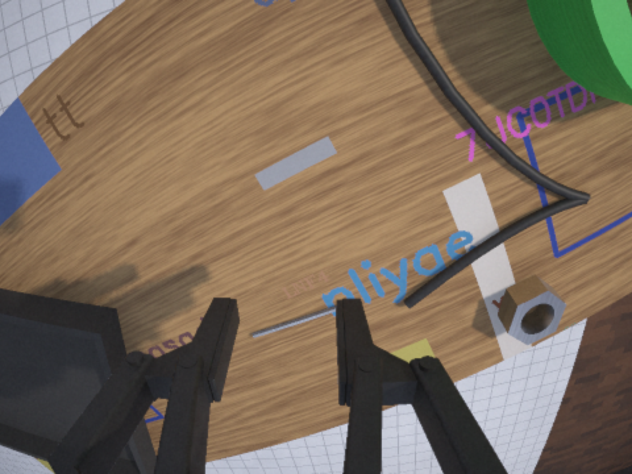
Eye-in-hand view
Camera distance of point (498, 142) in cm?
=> About 16.6 centimeters.
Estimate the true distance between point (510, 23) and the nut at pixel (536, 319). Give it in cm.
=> About 15.8 centimeters.
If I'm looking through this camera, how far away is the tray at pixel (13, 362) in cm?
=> About 23.6 centimeters.
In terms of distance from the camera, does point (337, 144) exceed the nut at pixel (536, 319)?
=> No.
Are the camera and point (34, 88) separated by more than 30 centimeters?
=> No.
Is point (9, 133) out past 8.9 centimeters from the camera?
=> Yes.
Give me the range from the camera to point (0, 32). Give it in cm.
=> About 14.5 centimeters.
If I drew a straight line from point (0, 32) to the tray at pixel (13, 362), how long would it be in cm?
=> About 22.3 centimeters.
